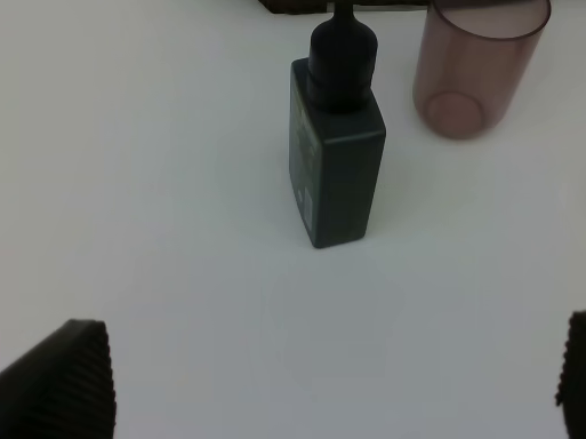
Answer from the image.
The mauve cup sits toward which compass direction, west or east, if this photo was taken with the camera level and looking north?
East.

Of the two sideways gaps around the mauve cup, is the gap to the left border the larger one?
Yes.

